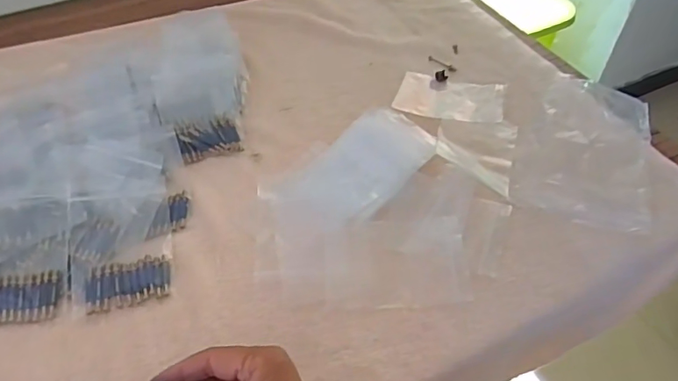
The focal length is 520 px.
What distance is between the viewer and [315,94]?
1.988 ft

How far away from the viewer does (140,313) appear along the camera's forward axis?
1.389 ft

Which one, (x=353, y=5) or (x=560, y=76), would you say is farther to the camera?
(x=353, y=5)

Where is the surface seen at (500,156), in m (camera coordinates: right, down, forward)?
(0.168, -0.035, 0.538)

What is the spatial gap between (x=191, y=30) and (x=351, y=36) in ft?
0.642

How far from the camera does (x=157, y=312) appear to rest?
0.424m

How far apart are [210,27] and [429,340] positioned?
45.5cm

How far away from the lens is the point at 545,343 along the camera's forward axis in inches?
17.70

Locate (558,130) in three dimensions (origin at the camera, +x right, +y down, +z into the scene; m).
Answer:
(0.224, -0.061, 0.524)

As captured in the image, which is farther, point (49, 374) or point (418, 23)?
point (418, 23)

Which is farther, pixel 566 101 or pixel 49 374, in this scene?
pixel 566 101

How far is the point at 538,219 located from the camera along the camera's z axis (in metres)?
0.472

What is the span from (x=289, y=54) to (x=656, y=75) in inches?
66.20

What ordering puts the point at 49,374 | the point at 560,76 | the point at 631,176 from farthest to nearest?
the point at 560,76 → the point at 631,176 → the point at 49,374

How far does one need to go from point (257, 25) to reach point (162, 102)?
175 millimetres

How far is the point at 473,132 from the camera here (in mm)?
559

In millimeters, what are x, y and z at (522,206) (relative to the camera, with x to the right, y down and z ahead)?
(171, 15, 480)

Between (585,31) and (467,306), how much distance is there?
1.505 meters

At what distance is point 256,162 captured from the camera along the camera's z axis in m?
0.530

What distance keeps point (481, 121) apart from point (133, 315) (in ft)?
1.253

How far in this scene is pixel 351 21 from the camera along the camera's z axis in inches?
27.07

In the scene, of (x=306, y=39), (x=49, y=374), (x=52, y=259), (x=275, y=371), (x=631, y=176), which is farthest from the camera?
(x=306, y=39)

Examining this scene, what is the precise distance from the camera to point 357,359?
39.5 cm
